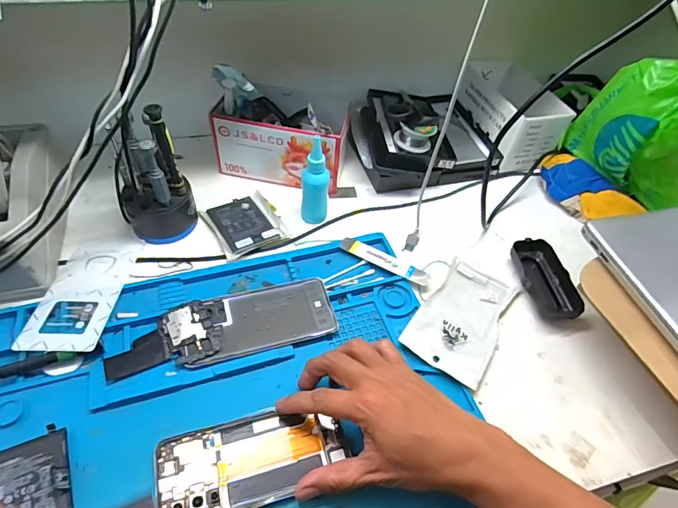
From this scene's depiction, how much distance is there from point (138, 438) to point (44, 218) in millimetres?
227

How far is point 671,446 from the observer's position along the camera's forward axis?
40.5 centimetres

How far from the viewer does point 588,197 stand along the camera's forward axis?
0.61 metres

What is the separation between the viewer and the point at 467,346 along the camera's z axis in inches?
17.67

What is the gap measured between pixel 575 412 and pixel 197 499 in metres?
0.36

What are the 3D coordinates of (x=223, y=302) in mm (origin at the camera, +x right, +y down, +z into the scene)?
(-124, 52, 455)

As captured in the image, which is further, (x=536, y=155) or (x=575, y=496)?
(x=536, y=155)

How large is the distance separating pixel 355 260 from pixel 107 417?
0.989ft

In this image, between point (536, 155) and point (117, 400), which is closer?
point (117, 400)

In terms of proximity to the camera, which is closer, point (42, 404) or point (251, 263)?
point (42, 404)

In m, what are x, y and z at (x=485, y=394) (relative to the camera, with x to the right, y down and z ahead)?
(0.146, 0.141, 0.426)

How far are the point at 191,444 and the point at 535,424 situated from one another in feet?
1.05

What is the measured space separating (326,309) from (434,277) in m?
0.14

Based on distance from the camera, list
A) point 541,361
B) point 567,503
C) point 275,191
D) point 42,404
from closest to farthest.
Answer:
point 567,503
point 42,404
point 541,361
point 275,191

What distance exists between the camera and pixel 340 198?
605mm

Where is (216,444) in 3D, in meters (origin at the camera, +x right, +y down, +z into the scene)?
(-0.107, 0.166, 0.372)

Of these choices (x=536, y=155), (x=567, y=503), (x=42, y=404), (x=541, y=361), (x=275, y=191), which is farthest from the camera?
(x=536, y=155)

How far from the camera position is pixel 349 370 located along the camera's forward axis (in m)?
0.37

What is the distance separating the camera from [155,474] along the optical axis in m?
0.35

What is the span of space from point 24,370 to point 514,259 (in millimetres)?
542

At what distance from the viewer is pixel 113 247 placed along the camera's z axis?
50.8cm

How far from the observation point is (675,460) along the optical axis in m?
0.40

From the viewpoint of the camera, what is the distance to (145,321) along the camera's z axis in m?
0.45
